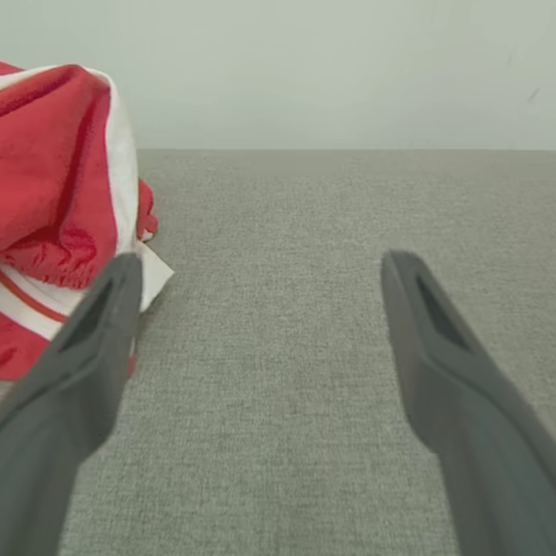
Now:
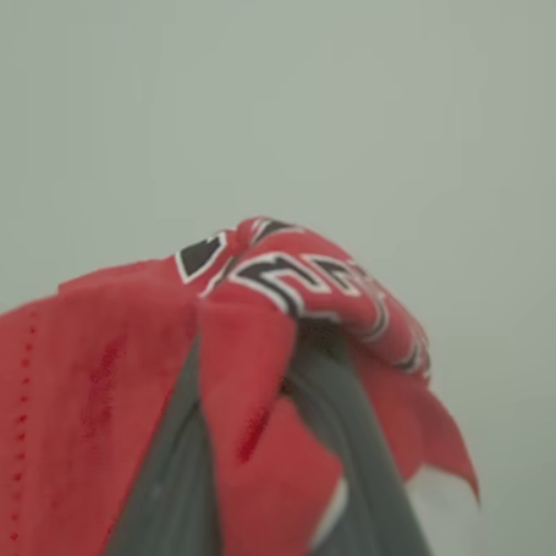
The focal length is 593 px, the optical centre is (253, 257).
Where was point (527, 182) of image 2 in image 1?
out of view
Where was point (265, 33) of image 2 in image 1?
out of view
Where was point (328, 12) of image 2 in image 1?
out of view
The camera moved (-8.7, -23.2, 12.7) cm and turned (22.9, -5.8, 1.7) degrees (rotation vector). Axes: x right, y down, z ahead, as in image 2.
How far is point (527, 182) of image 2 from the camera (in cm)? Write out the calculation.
Same point in image 1: out of view, so can't triangulate
Depth ≈ 45.9 cm
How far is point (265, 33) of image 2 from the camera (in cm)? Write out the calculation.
Same point in image 1: out of view, so can't triangulate
Depth ≈ 46.5 cm
